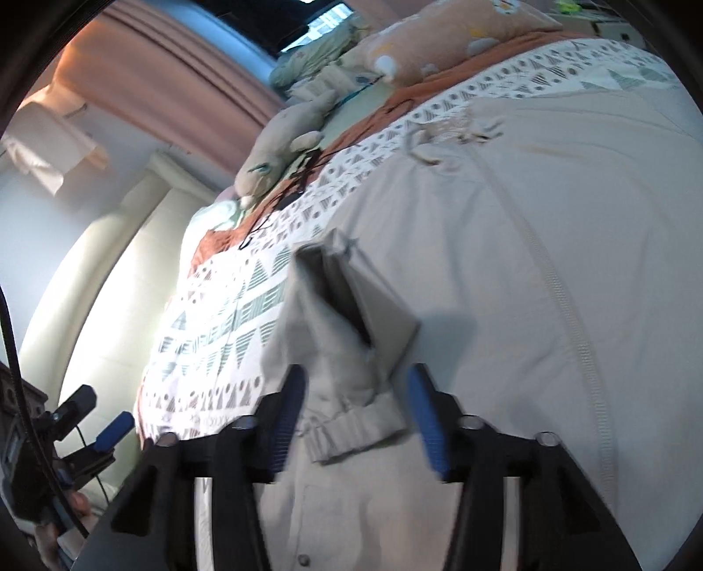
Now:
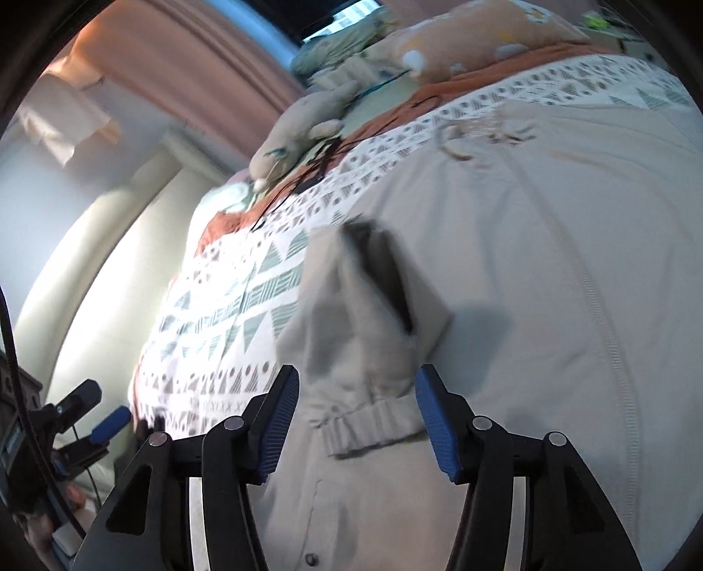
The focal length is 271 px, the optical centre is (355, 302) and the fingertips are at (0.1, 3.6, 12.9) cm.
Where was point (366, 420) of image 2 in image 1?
[342, 429]
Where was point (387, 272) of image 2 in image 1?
[343, 291]
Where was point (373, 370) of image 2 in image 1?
[339, 383]
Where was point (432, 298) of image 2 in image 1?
[394, 311]
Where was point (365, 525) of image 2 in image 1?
[348, 527]
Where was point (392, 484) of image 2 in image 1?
[368, 488]
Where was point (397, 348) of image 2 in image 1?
[357, 362]
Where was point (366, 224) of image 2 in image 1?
[318, 248]
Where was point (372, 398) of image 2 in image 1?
[345, 407]
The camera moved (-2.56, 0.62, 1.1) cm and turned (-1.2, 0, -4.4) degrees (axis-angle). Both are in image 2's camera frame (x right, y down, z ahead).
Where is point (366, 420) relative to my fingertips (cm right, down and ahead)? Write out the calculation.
In image 1: (342, 429)
Lens distortion: too large to triangulate
Estimated depth ≈ 18.5 cm
Right of the camera ≈ 0.8 cm
Down from the camera ≈ 8.6 cm
From the fingertips = (right, down, depth) - fingertips = (0.8, 8.6, 18.5) - (0.1, 3.6, 12.9) = (0.7, 5.0, 5.6) cm
Between the fingers? no
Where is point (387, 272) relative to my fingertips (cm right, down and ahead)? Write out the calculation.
In image 1: (343, 291)
Lens distortion: small
With the camera's turn undone = (343, 291) rotated by (1.2, 0, 4.4) degrees = (344, 284)
Disparity in x = 344 - 387 = -43 px
Pixels from centre = 344 - 355 = -11 px
Depth = (focal length · move right - pixels from centre · move ahead) / disparity = (271 · (-2.56) - (-11) · 1.1) / (-43) = (-693.76 - (-12.1)) / (-43) = -681.66 / (-43) = 15.9 cm
Right of the camera = (x - centre x) · depth / focal length = (387 - 355) · 15.9 / 271 = 1.9 cm
Down from the camera = (y - centre y) · depth / focal length = (272 - 302) · 15.9 / 271 = -1.8 cm
From the fingertips = (right, down, depth) - fingertips = (1.9, -1.8, 15.9) - (0.1, 3.6, 12.9) = (1.8, -5.4, 3.0) cm
Between the fingers? no
